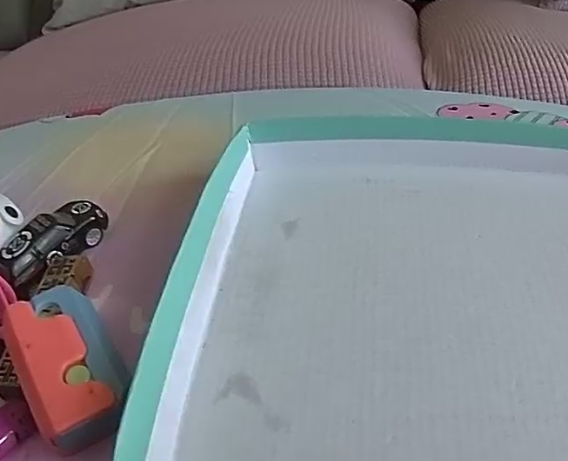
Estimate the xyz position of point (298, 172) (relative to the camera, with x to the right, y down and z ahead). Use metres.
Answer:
(0.008, -0.034, 0.310)

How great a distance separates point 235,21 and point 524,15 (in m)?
0.377

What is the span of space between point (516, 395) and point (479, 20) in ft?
2.028

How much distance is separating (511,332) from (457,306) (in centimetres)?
2.5

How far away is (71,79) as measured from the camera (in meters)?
0.583

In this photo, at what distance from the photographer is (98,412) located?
178 millimetres

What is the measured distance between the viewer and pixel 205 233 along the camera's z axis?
241 millimetres

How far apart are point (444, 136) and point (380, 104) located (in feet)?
0.365

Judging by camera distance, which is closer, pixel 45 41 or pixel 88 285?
pixel 88 285

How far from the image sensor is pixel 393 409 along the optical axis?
0.177 metres

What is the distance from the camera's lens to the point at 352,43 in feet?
1.852

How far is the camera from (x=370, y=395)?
18.3cm

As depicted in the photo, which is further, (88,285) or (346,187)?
(346,187)

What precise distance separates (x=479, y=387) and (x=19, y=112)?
1.826 feet

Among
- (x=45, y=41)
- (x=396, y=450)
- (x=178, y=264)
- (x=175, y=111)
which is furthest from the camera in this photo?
(x=45, y=41)

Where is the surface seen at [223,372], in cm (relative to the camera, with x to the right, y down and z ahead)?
(-2.4, 5.4, 20.0)

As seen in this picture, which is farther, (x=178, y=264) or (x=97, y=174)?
(x=97, y=174)

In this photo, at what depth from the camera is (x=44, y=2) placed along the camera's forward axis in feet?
3.347

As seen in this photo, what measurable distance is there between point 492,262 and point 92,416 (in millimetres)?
181

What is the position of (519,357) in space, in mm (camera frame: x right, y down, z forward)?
(90, 46, 187)

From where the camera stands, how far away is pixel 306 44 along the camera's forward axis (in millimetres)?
564

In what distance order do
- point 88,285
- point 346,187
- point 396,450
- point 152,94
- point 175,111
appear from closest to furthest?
point 396,450, point 88,285, point 346,187, point 175,111, point 152,94

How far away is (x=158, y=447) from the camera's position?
6.60 inches
